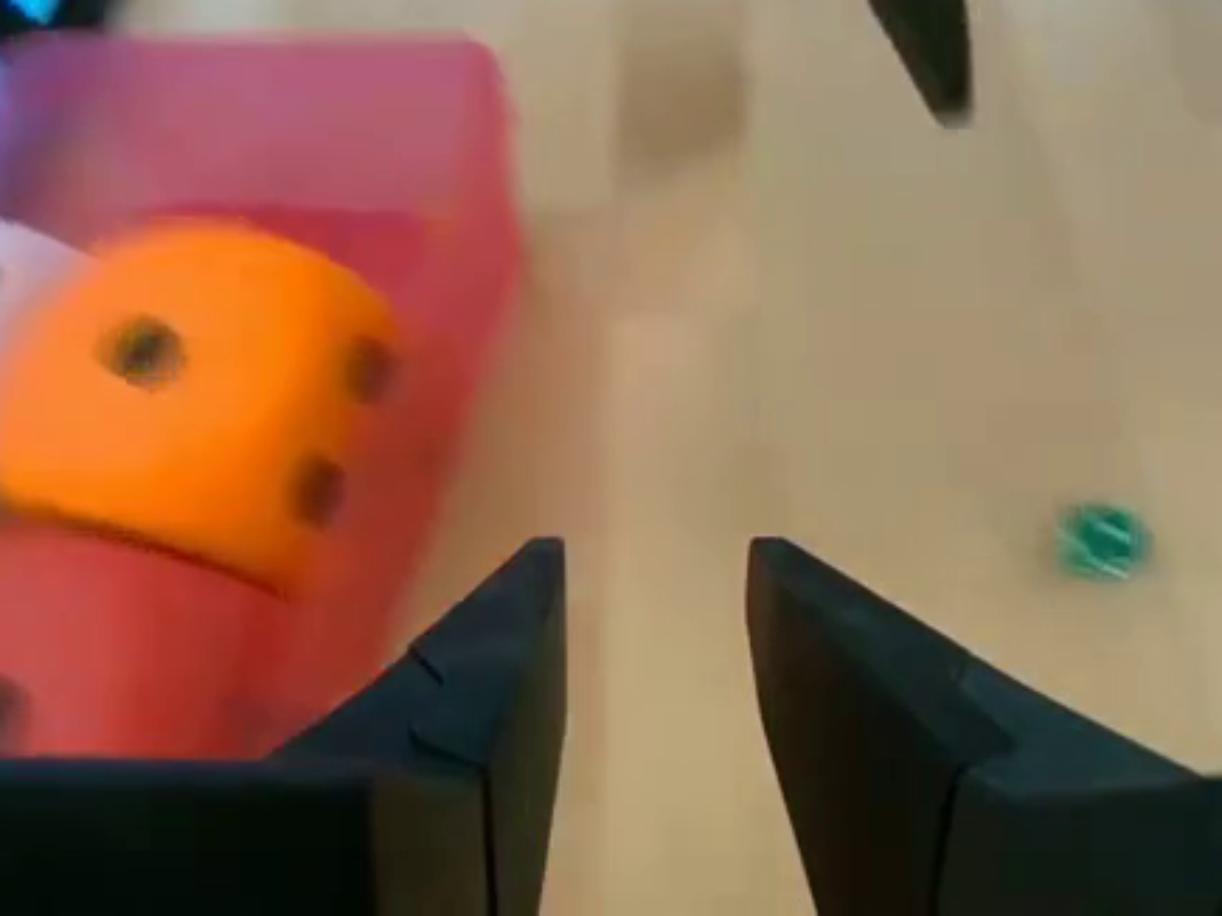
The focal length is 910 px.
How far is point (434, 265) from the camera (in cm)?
22.5
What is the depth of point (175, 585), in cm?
18.1
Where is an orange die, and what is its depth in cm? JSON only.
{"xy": [195, 369], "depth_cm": 19.7}
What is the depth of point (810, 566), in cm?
9.7
